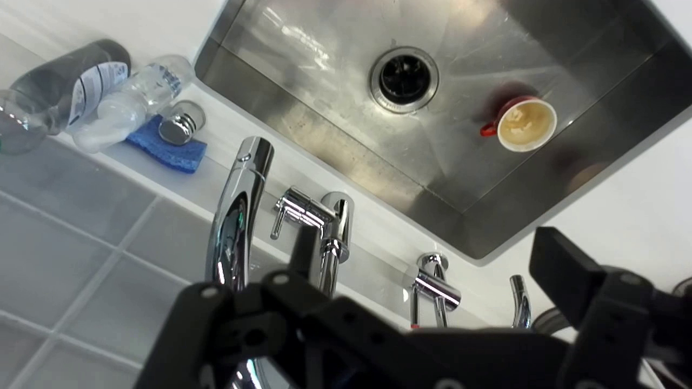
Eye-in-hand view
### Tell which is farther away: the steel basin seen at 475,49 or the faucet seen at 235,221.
the steel basin

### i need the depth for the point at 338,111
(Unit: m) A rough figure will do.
about 0.71 metres

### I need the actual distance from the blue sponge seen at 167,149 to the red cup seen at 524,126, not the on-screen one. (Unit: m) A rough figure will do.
about 0.57 metres

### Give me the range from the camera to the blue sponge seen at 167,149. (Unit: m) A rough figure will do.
about 0.51 metres

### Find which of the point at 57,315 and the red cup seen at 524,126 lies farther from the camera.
the red cup seen at 524,126

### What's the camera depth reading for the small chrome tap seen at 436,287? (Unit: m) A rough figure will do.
about 0.61 metres

